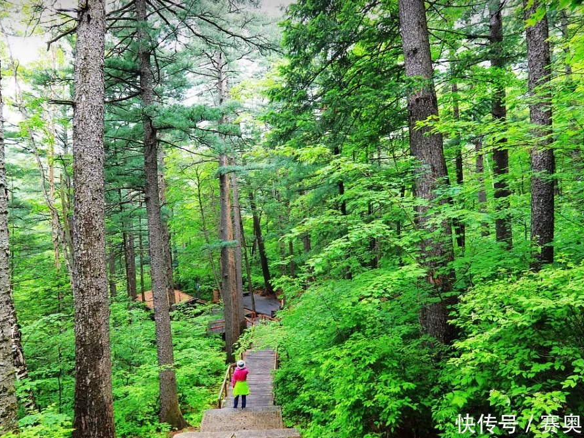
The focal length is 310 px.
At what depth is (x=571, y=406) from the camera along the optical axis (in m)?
3.37

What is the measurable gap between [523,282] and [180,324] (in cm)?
1301

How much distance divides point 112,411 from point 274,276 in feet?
69.3

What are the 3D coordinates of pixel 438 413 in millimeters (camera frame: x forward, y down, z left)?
(3737, 2354, -1777)

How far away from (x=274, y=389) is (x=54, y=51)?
16861 millimetres

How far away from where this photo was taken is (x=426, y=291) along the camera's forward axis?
16.2 ft

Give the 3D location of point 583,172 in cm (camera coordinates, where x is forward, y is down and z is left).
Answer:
(452, -69, -429)

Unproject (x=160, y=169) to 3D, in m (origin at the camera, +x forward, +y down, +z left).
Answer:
(15.11, -2.39, 6.31)

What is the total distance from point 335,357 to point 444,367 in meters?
1.81

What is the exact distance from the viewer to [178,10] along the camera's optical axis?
8.43m

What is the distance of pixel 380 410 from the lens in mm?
4954

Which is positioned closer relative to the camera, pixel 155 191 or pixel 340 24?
pixel 340 24

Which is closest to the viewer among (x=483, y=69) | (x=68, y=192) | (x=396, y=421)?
(x=396, y=421)

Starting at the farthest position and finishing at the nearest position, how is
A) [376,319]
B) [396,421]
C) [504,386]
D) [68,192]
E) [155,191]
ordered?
1. [68,192]
2. [155,191]
3. [376,319]
4. [396,421]
5. [504,386]

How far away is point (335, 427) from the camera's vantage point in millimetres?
5409

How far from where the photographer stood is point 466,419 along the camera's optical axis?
3.56 metres

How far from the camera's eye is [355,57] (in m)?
6.93

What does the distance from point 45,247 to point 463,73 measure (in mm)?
14655

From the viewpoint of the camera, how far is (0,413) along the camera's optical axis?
15.0 ft

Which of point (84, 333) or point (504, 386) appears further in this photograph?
point (84, 333)

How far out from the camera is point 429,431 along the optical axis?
4.66 m

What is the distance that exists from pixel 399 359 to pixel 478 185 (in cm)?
292
